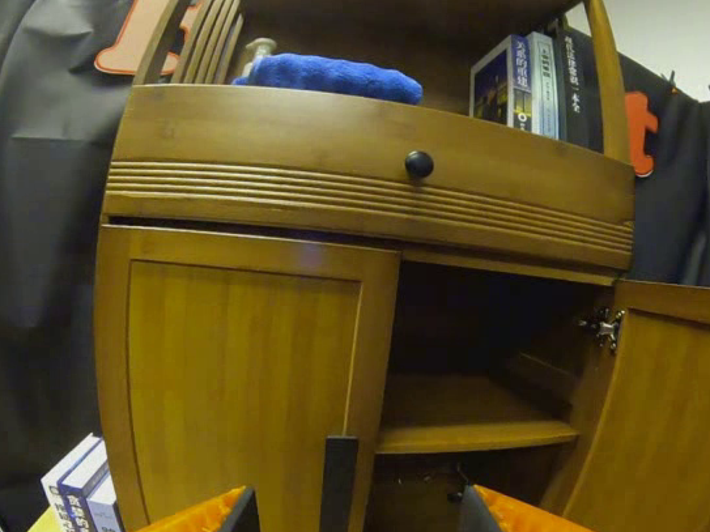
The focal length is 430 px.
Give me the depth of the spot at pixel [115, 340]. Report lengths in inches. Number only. 12.8
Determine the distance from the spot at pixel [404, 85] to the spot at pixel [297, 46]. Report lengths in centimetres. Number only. 48.9
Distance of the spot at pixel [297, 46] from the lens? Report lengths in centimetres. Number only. 74.6
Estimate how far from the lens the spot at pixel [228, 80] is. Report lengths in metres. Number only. 0.738
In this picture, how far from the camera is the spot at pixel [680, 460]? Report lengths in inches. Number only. 10.2
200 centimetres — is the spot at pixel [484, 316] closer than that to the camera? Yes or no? Yes.
